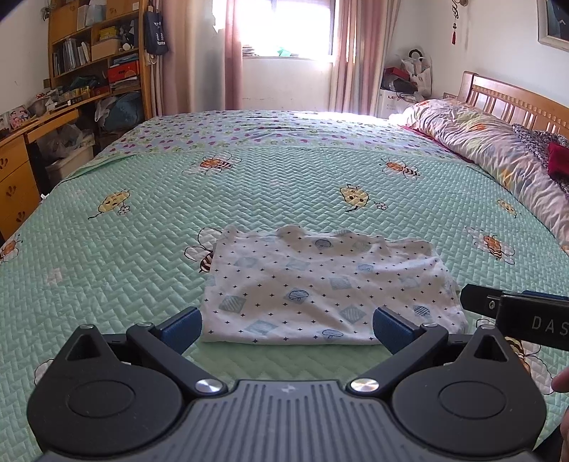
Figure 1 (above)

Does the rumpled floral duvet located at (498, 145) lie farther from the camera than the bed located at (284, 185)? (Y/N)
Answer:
Y
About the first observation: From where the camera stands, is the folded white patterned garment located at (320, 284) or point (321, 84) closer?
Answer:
folded white patterned garment located at (320, 284)
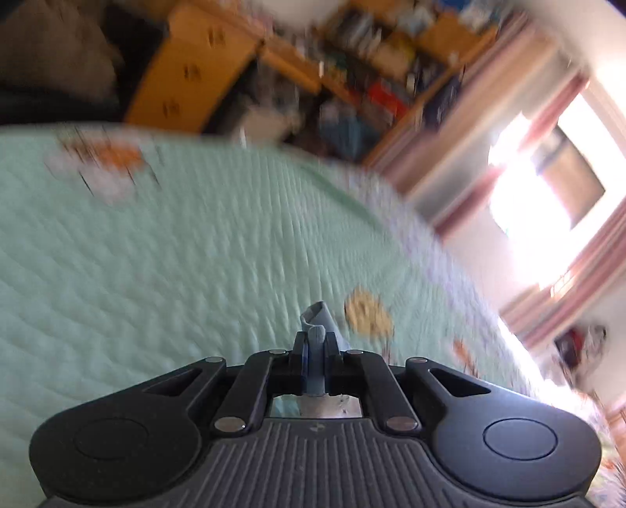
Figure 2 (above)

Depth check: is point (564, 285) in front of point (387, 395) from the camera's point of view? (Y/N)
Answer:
N
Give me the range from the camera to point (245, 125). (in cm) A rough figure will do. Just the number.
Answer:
147
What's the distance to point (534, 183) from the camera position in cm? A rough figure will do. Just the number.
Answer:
217
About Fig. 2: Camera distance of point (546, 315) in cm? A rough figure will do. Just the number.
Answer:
178
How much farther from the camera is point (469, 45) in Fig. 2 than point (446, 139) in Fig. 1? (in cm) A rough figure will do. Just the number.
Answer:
22
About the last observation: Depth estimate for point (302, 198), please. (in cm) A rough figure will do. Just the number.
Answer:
42
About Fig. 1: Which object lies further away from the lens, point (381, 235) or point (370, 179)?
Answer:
point (370, 179)
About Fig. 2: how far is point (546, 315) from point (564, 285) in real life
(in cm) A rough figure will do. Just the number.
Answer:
29
